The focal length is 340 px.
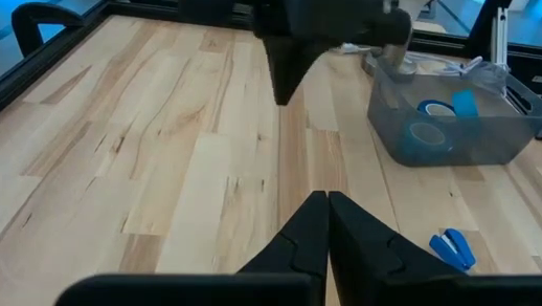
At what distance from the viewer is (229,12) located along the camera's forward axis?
0.24m

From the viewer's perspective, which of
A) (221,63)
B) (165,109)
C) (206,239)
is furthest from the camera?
(221,63)

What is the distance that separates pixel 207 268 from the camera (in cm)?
28.7

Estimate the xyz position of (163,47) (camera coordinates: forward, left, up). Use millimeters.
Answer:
(571, 176, 174)

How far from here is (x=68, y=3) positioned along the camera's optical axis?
2.79 meters

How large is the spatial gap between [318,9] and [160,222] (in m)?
0.23

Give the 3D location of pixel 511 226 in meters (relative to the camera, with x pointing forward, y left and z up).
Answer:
(0.344, -0.258, -0.079)

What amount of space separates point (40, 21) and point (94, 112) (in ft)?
0.79

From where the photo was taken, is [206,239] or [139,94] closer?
[206,239]

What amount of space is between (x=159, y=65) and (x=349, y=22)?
38.6 cm

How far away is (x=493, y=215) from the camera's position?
1.163 ft

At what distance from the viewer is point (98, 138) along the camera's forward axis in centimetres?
39.3

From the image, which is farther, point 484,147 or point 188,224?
point 484,147

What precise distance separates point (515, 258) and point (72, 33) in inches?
26.22

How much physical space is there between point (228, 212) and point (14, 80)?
13.07 inches

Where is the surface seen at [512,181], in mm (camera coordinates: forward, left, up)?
(399, -301, -36)

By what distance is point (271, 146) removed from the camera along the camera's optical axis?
40.9 cm

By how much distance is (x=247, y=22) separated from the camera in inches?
25.70

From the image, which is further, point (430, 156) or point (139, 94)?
point (139, 94)

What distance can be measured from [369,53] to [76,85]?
47.1 cm

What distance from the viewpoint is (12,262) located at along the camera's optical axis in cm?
28.0

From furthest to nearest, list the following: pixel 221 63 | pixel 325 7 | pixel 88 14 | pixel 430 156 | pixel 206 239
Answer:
1. pixel 88 14
2. pixel 221 63
3. pixel 430 156
4. pixel 206 239
5. pixel 325 7

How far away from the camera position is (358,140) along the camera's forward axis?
432 mm
